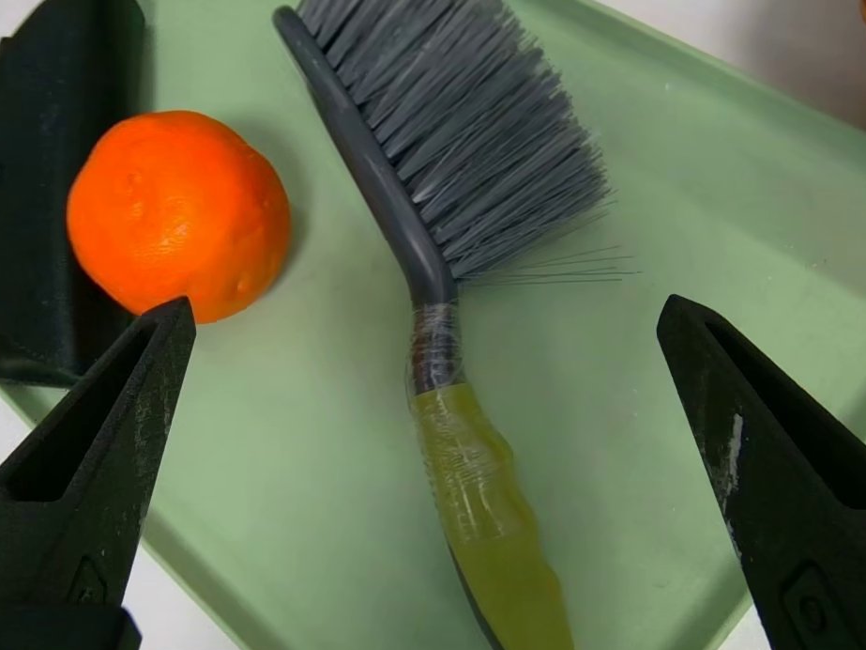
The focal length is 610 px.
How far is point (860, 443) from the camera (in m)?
0.079
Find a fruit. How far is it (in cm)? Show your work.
Location: (178, 211)
Edges: (93, 146), (264, 292)
Apparent size = sqrt((264 - 93)^2 + (292 - 146)^2) = 225 px
True size: about 7.3 cm
Distance from the camera = focal length * true size / apparent size = 610 * 7.3 / 225 = 19.8 cm
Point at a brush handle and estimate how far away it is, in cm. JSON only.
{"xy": [479, 470], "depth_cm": 19.1}
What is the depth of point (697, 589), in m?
0.195
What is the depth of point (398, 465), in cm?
22.6
